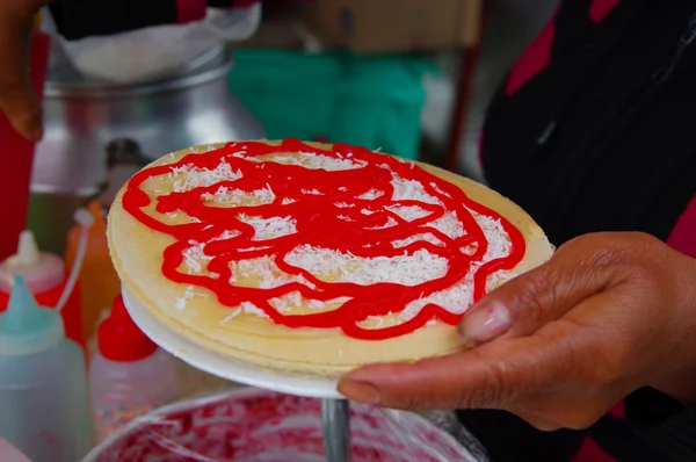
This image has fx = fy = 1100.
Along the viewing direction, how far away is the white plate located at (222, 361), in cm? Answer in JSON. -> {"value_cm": 41.8}
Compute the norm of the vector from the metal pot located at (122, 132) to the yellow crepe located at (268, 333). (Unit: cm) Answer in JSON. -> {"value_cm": 34.5}
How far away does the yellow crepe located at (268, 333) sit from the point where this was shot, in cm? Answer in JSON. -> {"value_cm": 41.7}
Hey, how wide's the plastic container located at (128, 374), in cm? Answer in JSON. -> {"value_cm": 4.4}
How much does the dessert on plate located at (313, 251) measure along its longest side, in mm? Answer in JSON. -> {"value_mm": 181}
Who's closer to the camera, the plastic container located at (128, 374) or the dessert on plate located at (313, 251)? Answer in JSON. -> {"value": "dessert on plate"}
